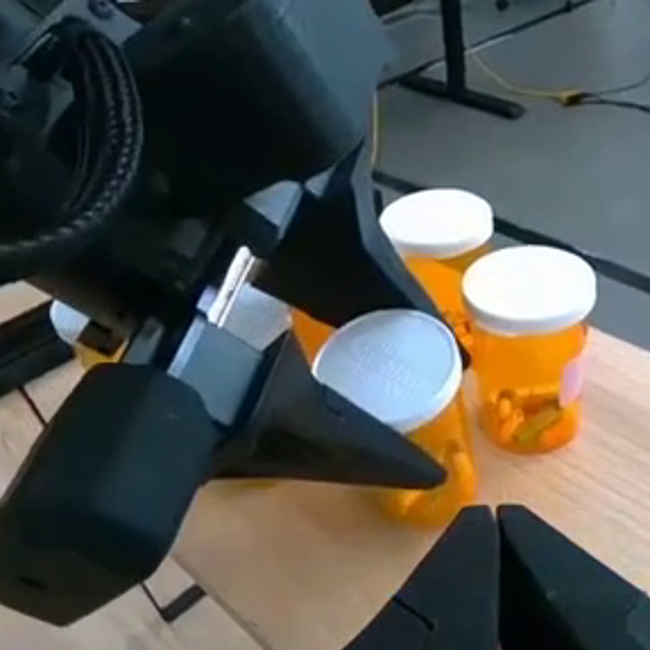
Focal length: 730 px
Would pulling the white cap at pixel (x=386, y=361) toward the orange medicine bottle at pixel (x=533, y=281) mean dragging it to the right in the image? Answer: yes
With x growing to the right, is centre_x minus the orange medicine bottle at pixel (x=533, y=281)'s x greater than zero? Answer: no
